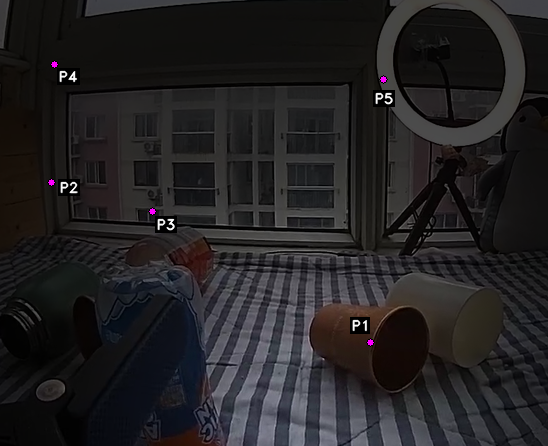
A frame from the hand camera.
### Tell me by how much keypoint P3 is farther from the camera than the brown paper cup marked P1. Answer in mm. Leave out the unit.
599

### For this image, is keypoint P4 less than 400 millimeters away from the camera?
No.

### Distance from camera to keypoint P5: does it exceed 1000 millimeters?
No.

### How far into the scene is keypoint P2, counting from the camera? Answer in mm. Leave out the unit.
876

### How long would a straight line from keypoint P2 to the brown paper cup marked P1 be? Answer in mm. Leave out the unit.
818

